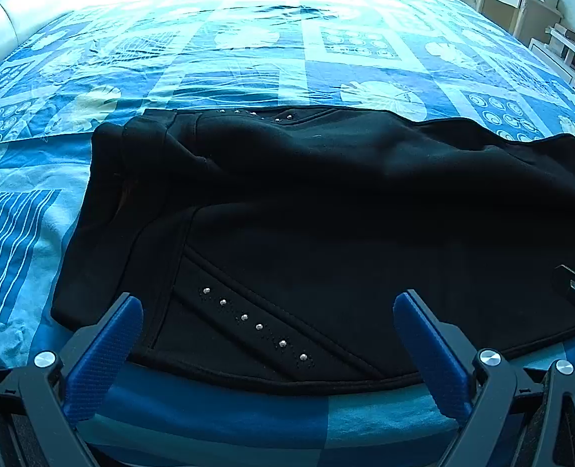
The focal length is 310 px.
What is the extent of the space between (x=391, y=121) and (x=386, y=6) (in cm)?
74.5

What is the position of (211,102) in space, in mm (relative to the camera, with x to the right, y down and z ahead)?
(-93, -162, 348)

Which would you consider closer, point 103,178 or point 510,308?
point 510,308

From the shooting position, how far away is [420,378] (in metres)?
0.172

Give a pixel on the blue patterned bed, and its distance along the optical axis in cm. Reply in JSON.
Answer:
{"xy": [269, 50], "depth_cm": 44.9}

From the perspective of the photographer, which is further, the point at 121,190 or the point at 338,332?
the point at 121,190

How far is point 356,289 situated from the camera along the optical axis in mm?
205

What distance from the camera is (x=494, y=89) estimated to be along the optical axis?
1.416 feet

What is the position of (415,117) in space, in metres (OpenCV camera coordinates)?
(0.165, -0.144, 0.346)

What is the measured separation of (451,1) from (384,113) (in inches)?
54.91

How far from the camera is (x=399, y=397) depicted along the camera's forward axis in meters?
0.169

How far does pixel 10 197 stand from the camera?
0.248m

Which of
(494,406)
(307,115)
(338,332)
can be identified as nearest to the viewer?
(494,406)

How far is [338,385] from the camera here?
0.168 meters

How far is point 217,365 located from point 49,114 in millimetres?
454

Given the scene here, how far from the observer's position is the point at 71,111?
0.347 metres

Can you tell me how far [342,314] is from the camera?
0.636 feet

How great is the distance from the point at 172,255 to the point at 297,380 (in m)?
0.120
